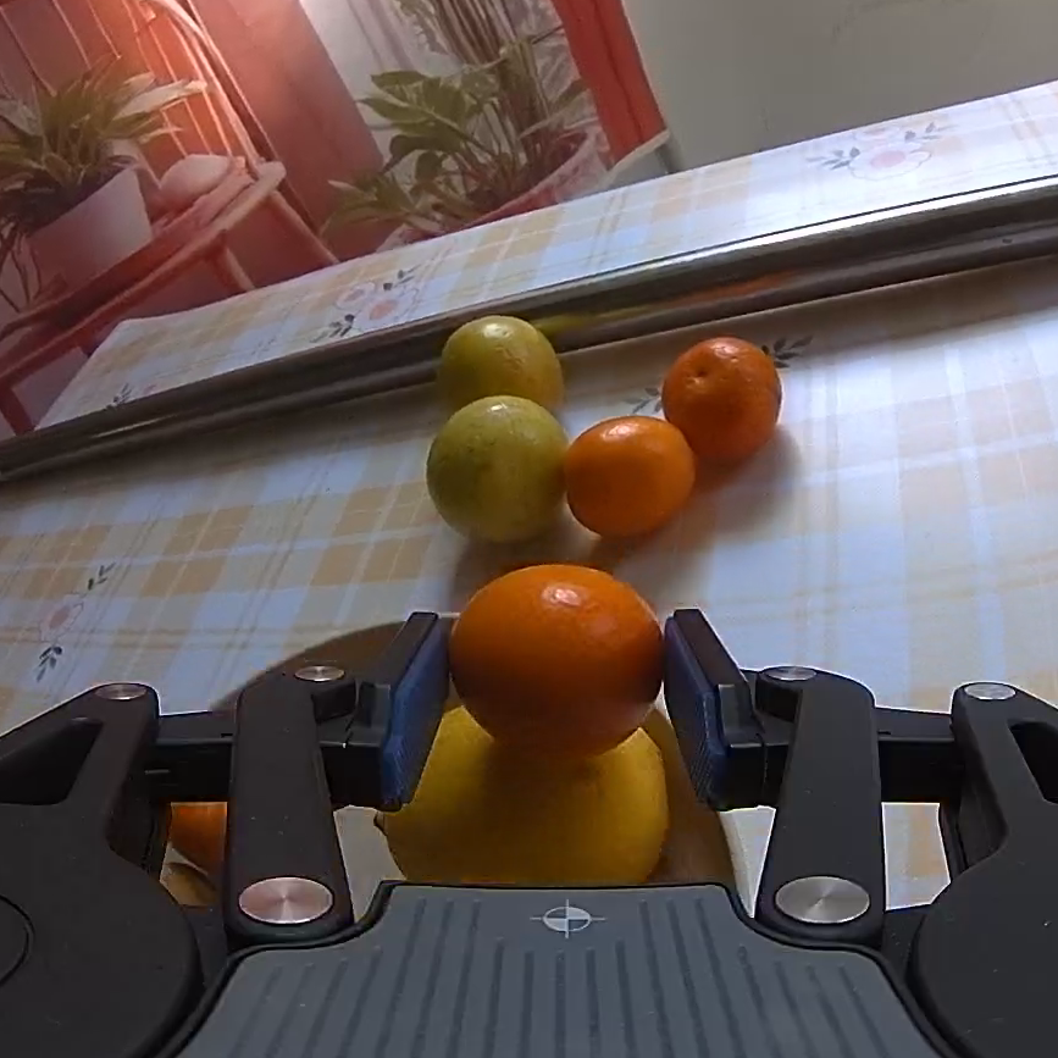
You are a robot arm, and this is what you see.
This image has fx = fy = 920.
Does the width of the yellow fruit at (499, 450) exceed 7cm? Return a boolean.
false

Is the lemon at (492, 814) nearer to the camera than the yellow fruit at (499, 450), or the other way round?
the lemon

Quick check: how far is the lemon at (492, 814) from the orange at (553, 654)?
around 6.3cm

